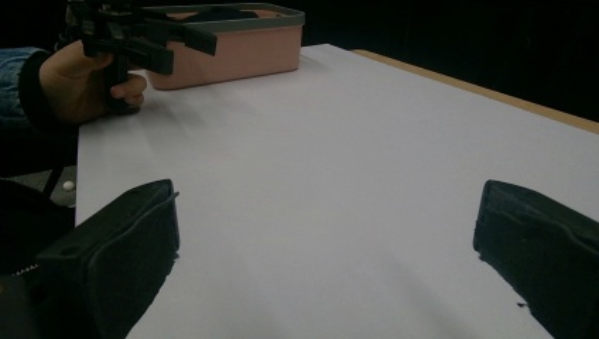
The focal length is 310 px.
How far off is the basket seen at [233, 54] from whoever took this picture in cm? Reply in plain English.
46.5 centimetres.

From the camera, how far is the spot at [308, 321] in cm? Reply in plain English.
It's 16.3 centimetres away.

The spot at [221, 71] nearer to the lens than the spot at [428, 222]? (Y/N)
N

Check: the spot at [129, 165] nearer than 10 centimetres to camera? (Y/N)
N

